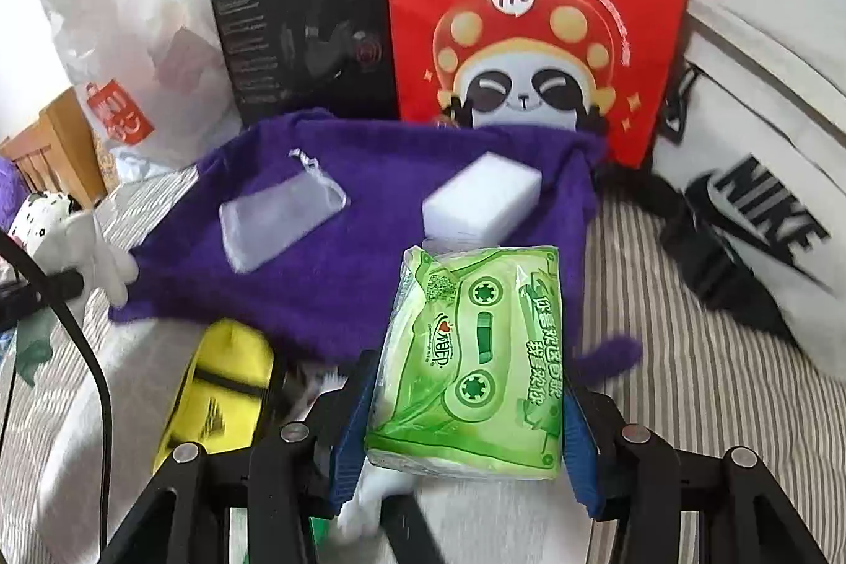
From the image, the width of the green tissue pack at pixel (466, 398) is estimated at 2 inches.
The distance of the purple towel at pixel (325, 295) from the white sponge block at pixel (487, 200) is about 5 inches.
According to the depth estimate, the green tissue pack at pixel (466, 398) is 4 inches from the camera.
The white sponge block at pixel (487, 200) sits 10 inches from the camera.
